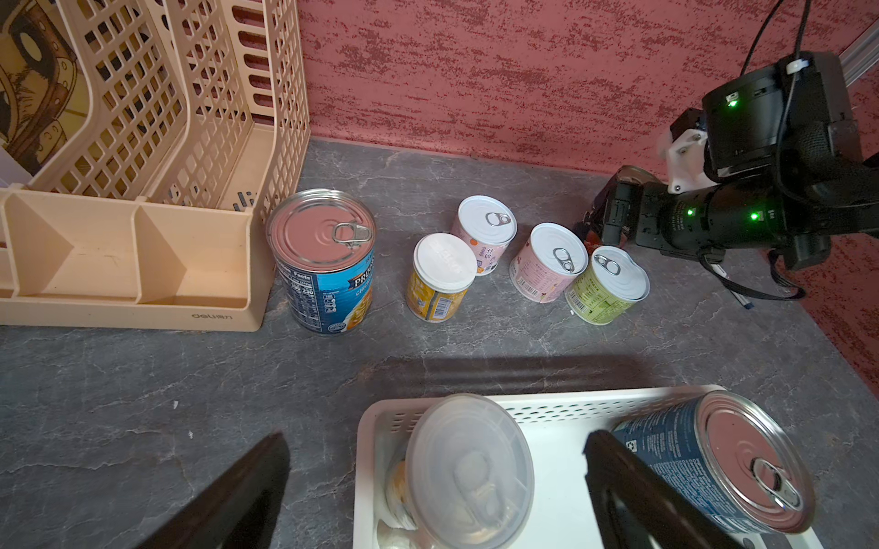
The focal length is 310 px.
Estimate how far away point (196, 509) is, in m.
0.065
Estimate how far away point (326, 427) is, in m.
0.276
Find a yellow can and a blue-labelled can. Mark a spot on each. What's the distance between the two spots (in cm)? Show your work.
Yellow can: pixel (444, 260), depth ≈ 31.1 cm
Blue-labelled can: pixel (322, 223), depth ≈ 26.2 cm
Difference in the image plane ≈ 10.8 cm
Depth difference = 31.1 − 26.2 = 4.9 cm
Distance = √(difference in the image plane² + depth difference²) = √(10.8² + 4.9²) = 11.9 cm
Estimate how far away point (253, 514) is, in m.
0.079
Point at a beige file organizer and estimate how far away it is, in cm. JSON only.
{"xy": [138, 246], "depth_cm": 24.9}
